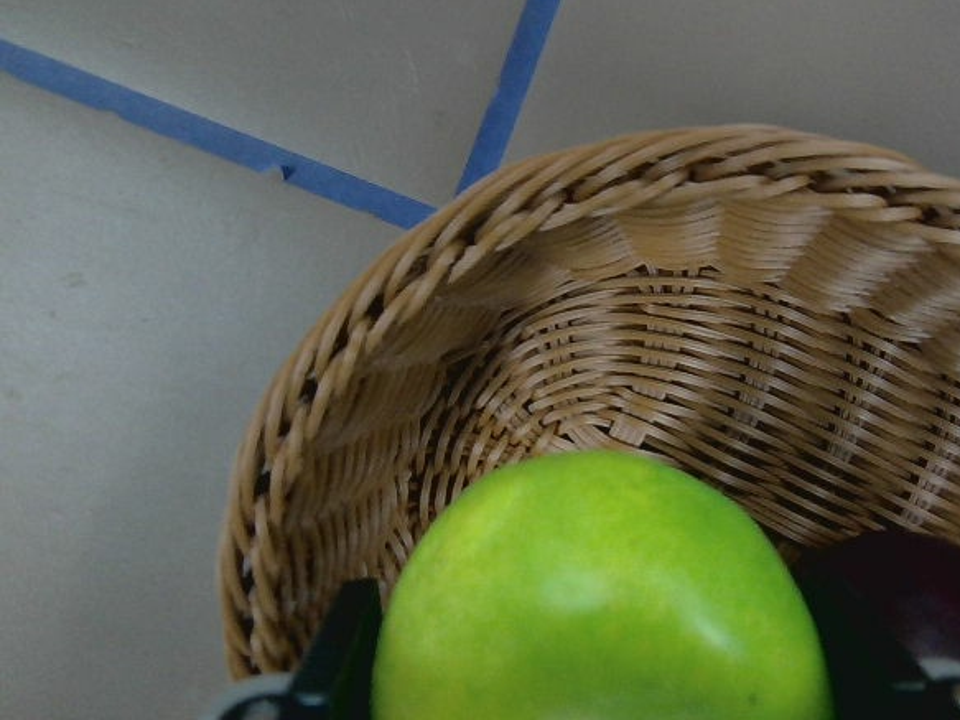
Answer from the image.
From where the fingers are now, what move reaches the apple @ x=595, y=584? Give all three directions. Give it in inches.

right: 0.0 in / up: 0.4 in / back: 0.6 in

